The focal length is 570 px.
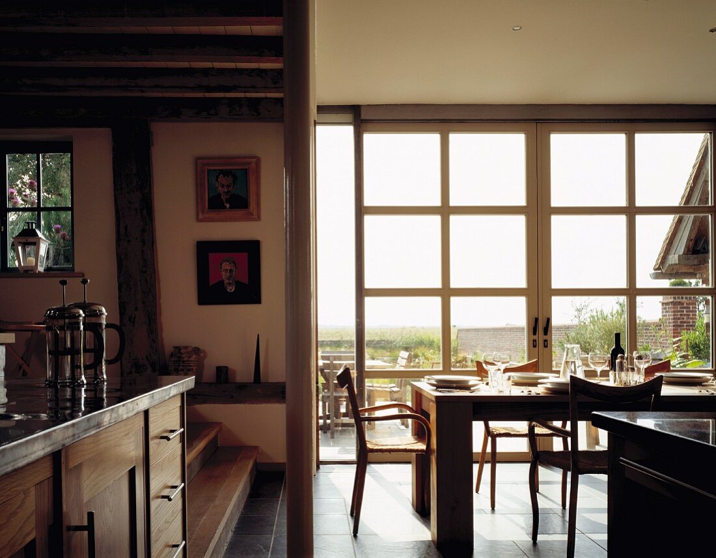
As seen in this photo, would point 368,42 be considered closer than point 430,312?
Yes

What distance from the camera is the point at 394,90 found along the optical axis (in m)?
4.53

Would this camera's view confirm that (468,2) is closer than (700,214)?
Yes

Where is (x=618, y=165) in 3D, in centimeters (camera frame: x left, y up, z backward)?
(-228, 100, -496)

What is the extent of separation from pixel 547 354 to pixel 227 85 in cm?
336

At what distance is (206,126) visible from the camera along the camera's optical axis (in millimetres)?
4508

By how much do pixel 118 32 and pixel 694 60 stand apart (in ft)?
12.8

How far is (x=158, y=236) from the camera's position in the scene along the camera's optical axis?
448 cm

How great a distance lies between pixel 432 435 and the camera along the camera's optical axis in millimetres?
3094

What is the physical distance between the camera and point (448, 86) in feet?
14.6

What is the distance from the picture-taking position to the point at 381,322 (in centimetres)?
484

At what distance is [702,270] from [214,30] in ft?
14.5

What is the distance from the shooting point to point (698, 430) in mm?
1126

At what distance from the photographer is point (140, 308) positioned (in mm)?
4336

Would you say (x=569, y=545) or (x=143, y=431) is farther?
(x=569, y=545)

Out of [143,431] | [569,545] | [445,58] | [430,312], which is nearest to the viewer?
[143,431]

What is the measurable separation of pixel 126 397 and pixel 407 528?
7.32 ft

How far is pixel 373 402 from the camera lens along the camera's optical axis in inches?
190

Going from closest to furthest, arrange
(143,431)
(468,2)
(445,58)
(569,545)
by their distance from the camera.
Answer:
(143,431)
(569,545)
(468,2)
(445,58)

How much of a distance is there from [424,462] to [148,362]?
2.24 m

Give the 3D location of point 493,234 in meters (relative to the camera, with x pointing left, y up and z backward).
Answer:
(-1.17, 0.39, -4.92)

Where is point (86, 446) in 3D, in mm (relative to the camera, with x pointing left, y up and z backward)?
(581, -357, -1211)

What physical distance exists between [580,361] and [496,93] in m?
2.37
